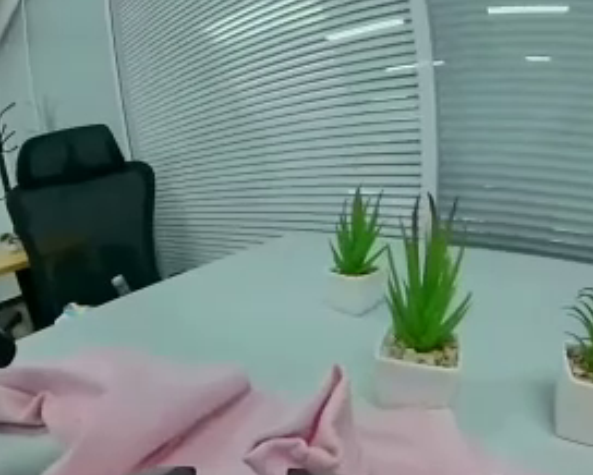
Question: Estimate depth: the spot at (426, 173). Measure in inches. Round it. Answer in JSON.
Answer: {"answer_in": 27}

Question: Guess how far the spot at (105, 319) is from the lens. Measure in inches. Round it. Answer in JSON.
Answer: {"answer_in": 15}

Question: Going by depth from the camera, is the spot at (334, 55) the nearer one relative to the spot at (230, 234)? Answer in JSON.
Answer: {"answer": true}

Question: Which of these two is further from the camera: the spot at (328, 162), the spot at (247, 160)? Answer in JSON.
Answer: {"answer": "spot at (247, 160)"}

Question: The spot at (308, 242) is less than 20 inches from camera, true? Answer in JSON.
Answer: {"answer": false}

